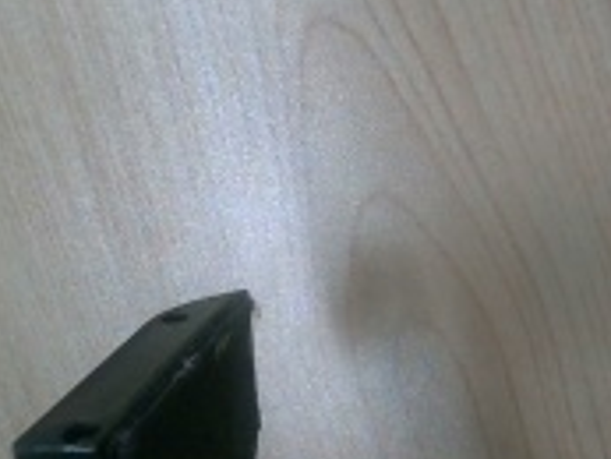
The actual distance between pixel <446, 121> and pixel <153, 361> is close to 66 millimetres.
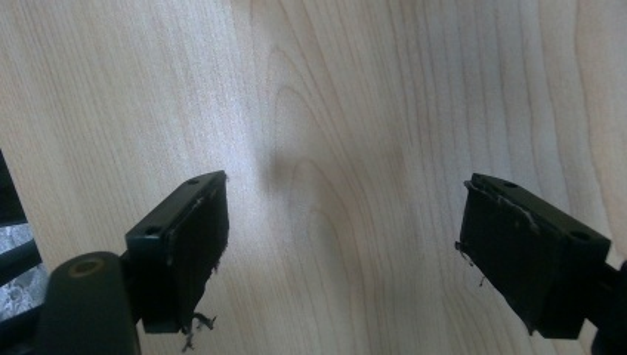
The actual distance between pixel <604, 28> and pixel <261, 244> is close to 157 millimetres.
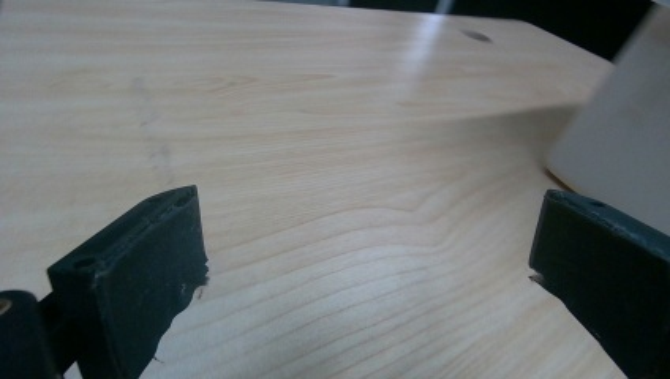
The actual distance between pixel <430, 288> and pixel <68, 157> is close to 192 millimetres.
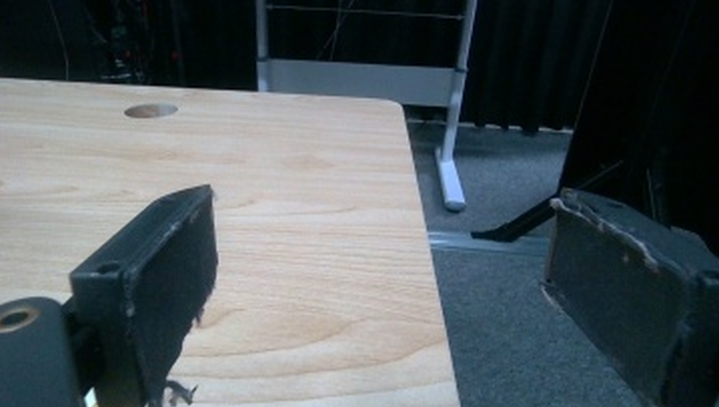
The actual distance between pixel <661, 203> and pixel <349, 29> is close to 1415 millimetres.
